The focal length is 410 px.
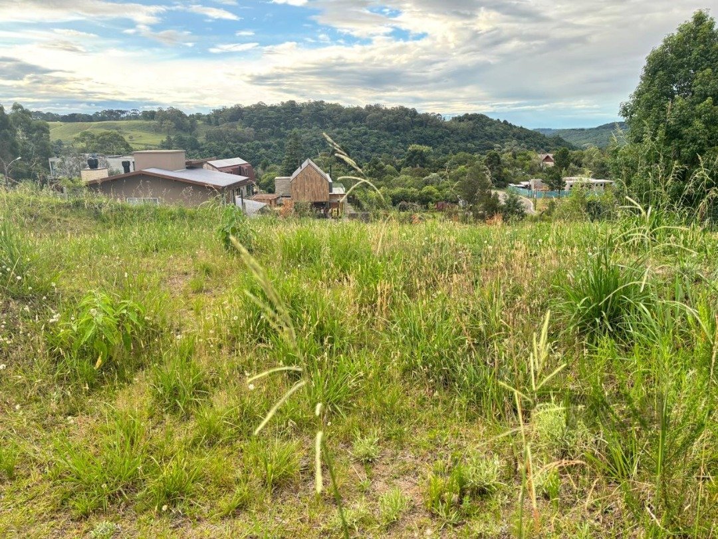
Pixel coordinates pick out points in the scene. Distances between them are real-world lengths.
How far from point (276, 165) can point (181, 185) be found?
2300cm

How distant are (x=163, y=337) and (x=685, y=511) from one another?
3.70 metres

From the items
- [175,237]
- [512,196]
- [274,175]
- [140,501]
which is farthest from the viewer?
[274,175]

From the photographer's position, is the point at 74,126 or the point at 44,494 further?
the point at 74,126

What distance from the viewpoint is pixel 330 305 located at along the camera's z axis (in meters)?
3.79

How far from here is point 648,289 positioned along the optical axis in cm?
337

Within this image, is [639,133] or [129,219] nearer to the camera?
[129,219]

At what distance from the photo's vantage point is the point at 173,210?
1052cm

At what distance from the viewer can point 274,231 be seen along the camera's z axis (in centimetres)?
616

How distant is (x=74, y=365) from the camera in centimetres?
322

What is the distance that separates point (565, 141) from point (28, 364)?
87486 millimetres

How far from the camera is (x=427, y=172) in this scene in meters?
24.2

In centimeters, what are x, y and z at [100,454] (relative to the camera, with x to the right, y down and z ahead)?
(-157, 113, 252)

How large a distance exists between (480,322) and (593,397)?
1.03 m

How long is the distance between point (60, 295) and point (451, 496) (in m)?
3.98

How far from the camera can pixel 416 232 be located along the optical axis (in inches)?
231

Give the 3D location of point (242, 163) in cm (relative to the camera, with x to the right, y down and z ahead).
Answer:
(-1304, -1185, 4616)

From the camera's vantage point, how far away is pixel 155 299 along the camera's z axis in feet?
13.4

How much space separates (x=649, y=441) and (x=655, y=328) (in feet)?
3.45

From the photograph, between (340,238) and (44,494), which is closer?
(44,494)

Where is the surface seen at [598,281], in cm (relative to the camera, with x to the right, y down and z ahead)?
(191, 10, 329)

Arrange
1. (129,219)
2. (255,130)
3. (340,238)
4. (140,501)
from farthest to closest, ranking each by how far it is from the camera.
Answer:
(255,130), (129,219), (340,238), (140,501)

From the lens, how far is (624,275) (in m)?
3.33
